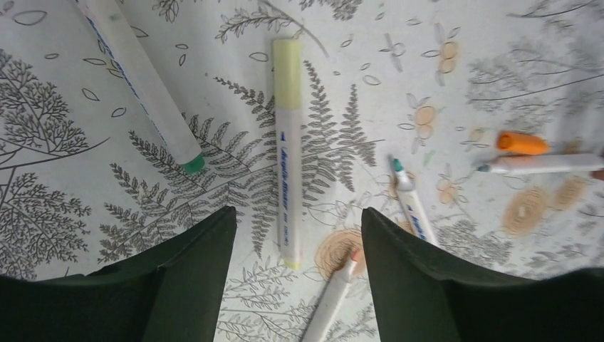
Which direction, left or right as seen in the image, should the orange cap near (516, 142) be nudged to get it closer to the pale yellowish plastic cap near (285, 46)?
left
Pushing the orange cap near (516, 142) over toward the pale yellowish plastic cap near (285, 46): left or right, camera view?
left
